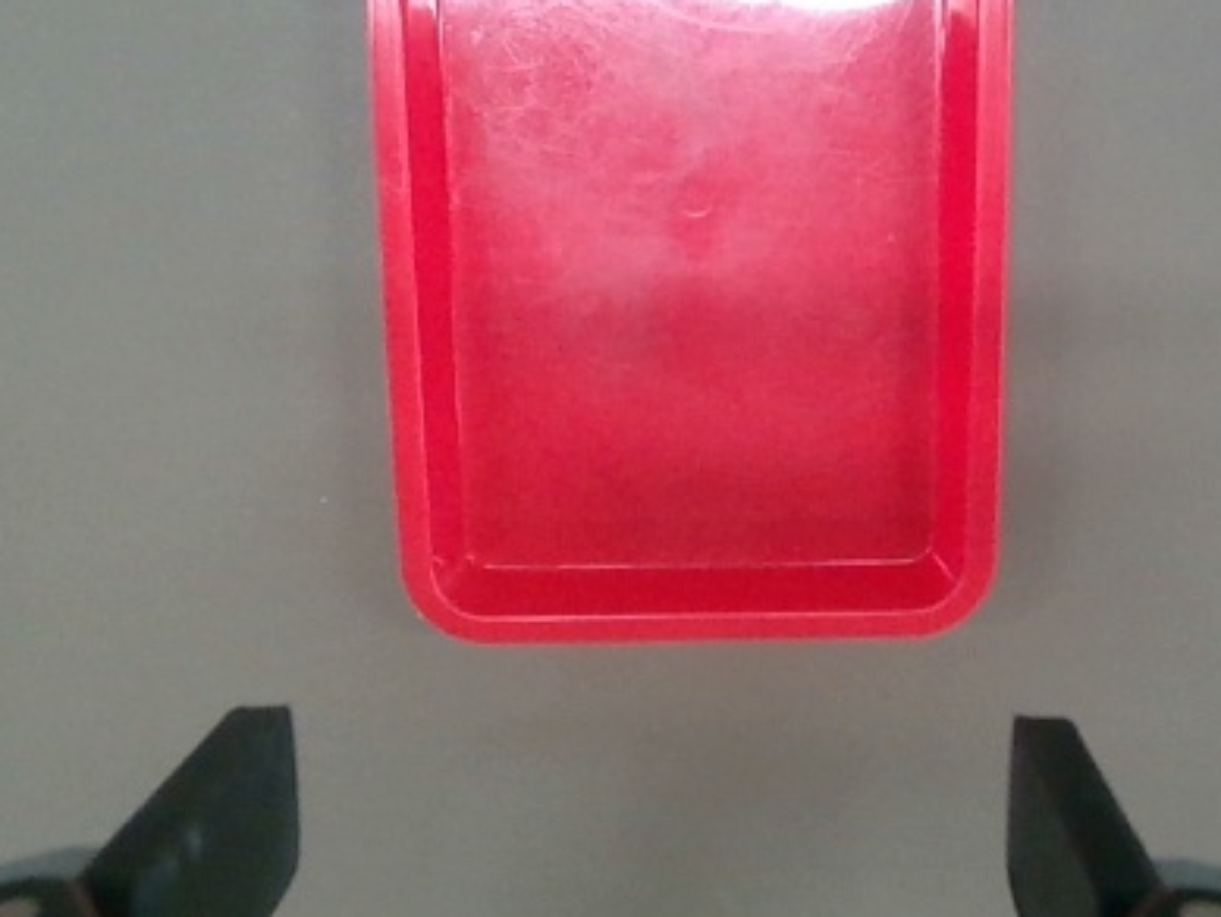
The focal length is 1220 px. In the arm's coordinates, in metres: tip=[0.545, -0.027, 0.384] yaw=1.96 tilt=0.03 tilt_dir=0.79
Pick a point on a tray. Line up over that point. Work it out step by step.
Tray: at (692, 105)
Where the gripper would land: (704, 313)
Error right in the picture ≈ -0.004 m
Error up in the picture ≈ 0.093 m
Picture right, in the arm's axes = (cos(yaw), sin(yaw)) = (cos(1.96), sin(1.96)) = (-0.379, 0.925)
Picture up, in the arm's axes = (-sin(yaw), cos(yaw)) = (-0.925, -0.379)
Move = error right · picture right + error up · picture up = -0.004 · (-0.379, 0.925) + 0.093 · (-0.925, -0.379) = (-0.085, -0.039) m
Goal = tip + move = (0.545, -0.027) + (-0.085, -0.039) = (0.460, -0.066) m
Length of the move = √((-0.085)² + (-0.039)²) = 0.094 m
Lined up before the move (within 0.02 m)? 0.094 ≥ 0.02, so no
